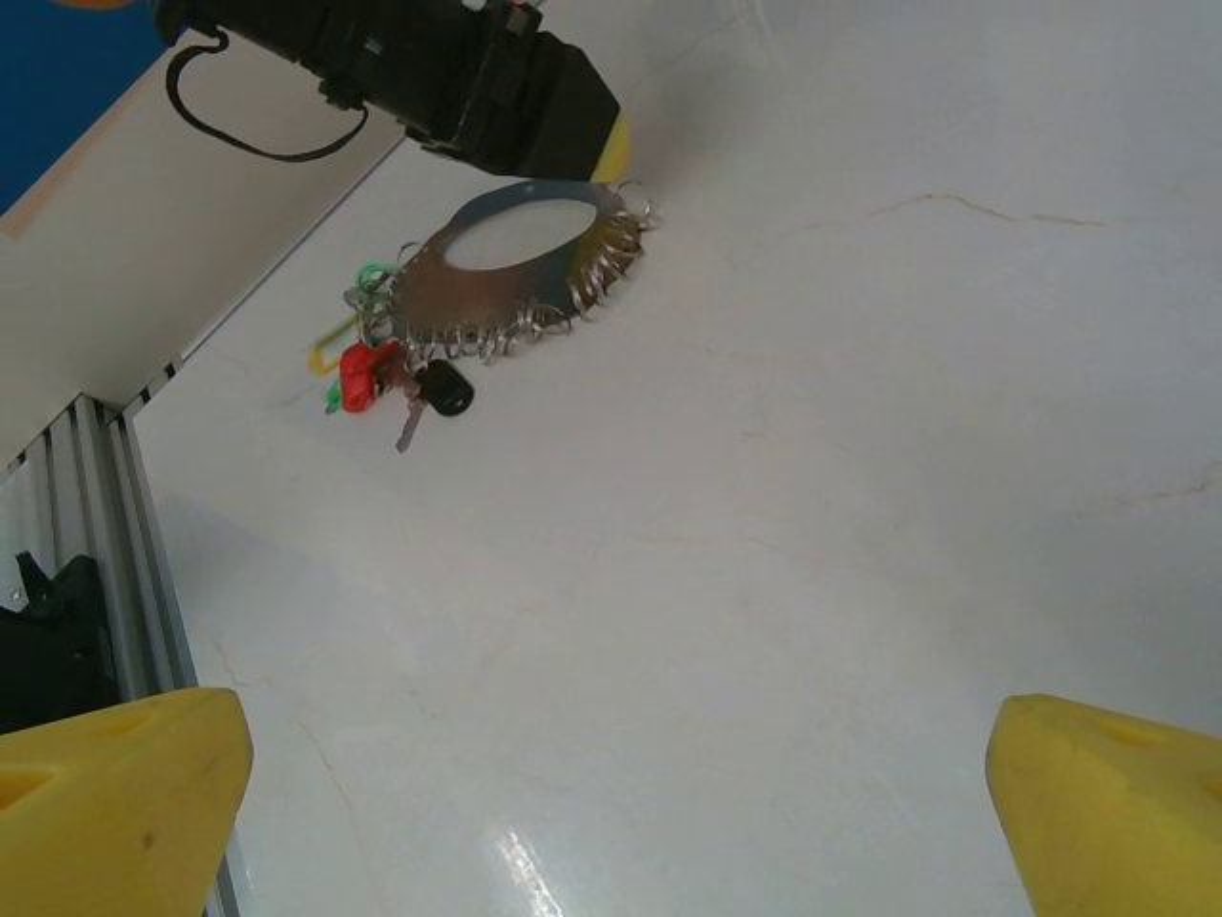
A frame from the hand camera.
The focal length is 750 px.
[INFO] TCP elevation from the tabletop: 6.4 inches
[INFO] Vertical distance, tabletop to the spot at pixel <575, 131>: 2.8 inches
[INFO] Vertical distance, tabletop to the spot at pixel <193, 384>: 0.0 inches
